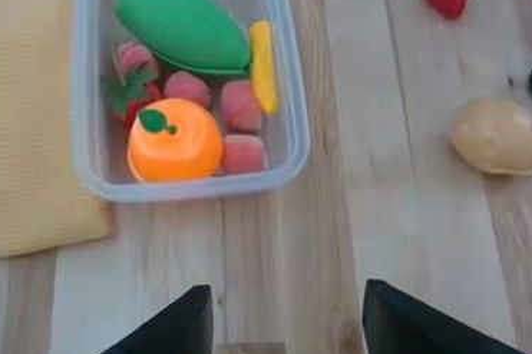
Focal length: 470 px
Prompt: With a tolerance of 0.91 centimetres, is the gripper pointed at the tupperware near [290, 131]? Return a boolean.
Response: false

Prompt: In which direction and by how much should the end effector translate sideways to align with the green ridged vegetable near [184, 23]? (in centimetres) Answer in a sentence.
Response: The lateral shift required before the jaws line up with the green ridged vegetable near [184, 23] is 4.6 centimetres to the left.

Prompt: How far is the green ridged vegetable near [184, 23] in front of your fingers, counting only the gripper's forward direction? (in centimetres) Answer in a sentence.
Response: The axial distance from the jaws to the green ridged vegetable near [184, 23] is 20.3 centimetres.

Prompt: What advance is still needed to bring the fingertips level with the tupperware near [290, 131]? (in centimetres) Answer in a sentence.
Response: Depth-wise, along the approach, the tupperware near [290, 131] lies in front of the fingers by 15.4 centimetres.

